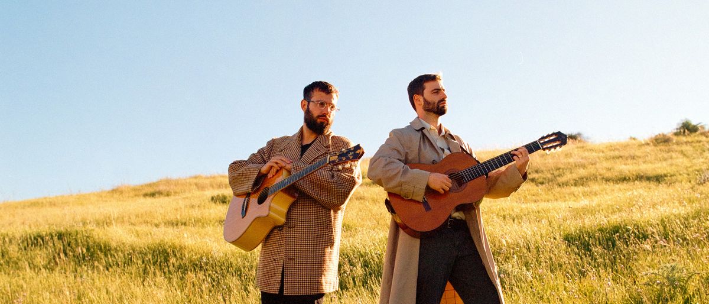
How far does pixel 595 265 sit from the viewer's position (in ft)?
22.7

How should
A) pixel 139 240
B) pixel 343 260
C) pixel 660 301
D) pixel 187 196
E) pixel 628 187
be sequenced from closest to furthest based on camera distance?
pixel 660 301
pixel 343 260
pixel 139 240
pixel 628 187
pixel 187 196

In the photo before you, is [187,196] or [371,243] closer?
[371,243]

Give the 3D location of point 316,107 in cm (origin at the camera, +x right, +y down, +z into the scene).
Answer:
(-31, -36, 432)

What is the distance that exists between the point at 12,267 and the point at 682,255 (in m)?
11.2

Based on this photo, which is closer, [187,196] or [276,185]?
[276,185]

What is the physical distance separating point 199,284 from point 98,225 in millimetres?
7211

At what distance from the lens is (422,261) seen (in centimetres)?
365

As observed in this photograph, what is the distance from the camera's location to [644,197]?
1132 centimetres

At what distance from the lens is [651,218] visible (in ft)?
27.3

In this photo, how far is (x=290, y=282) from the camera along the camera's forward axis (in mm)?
4074

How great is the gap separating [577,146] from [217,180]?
59.7ft

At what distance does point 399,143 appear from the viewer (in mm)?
3949

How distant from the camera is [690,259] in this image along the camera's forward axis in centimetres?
633

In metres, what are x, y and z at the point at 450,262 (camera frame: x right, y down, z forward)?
(0.66, 0.77, 3.61)

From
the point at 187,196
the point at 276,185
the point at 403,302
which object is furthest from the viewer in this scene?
the point at 187,196

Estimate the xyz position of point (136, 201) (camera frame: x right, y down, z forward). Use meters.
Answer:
(-8.89, 2.02, 21.33)

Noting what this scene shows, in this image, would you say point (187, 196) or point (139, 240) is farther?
point (187, 196)

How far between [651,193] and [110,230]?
12.2 meters

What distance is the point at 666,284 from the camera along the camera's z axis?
17.1ft

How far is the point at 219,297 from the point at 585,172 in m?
14.4

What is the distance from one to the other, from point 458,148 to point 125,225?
38.5ft

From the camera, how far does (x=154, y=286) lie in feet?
26.1
